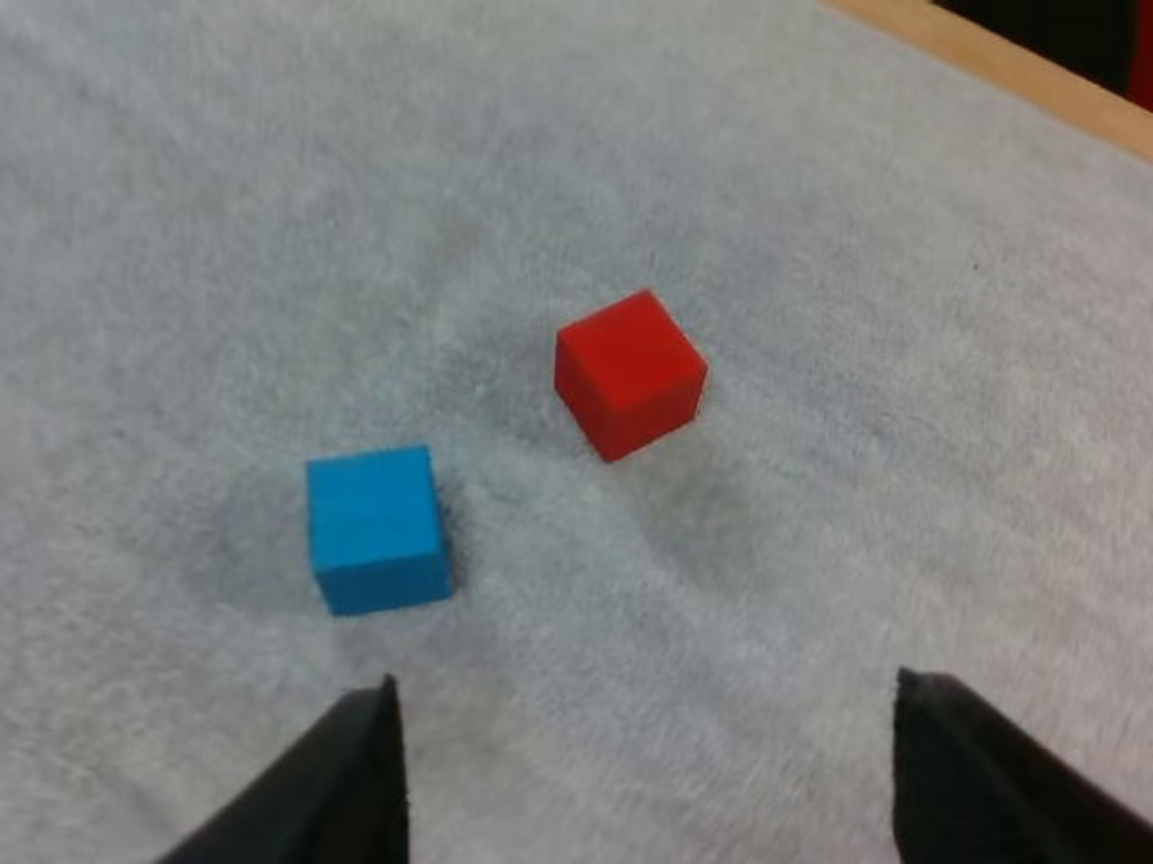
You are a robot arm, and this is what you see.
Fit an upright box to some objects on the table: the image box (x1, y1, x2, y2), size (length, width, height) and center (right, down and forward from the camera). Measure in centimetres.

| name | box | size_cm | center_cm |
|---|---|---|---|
| blue cube | [306, 446, 450, 616] | [3.9, 3.8, 4.2] | [-6.2, 3.4, 35.0] |
| red cube | [555, 290, 708, 461] | [4.1, 4.0, 3.8] | [1.7, -1.6, 38.5] |

